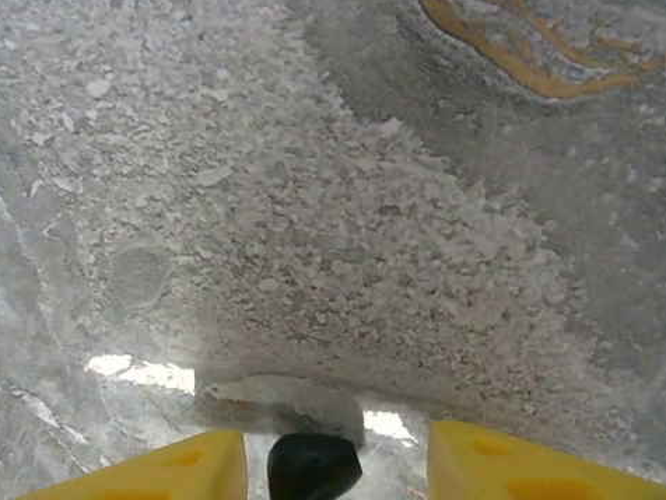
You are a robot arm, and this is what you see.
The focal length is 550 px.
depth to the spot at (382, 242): 0.090m
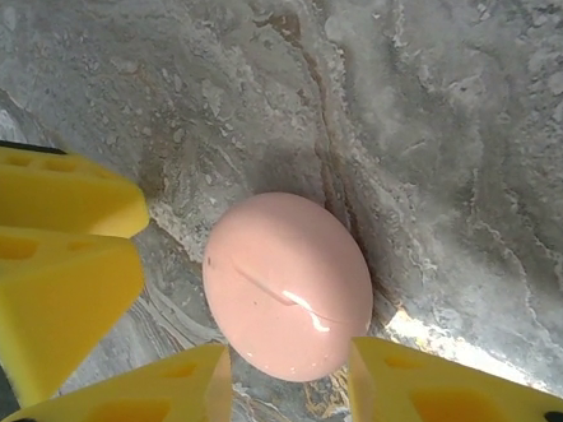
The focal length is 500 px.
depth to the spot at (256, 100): 0.138m
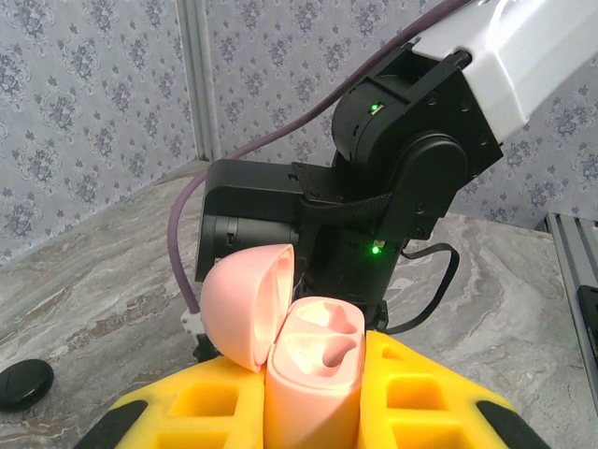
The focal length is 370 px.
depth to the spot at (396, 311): 0.443m
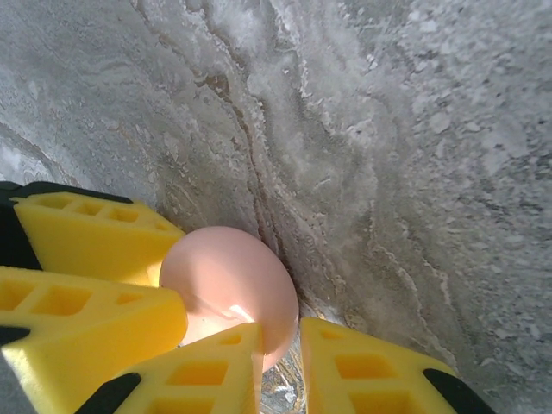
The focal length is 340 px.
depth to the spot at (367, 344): 0.074m
